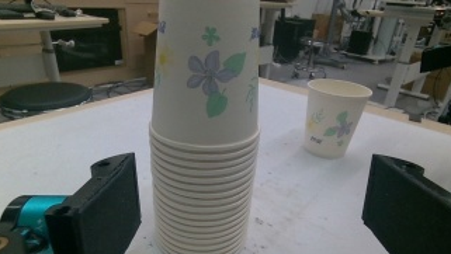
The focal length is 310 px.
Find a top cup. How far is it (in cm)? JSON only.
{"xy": [205, 107], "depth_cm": 16.4}
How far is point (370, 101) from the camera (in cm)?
275.0
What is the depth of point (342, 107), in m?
0.335
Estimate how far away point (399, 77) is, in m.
2.382
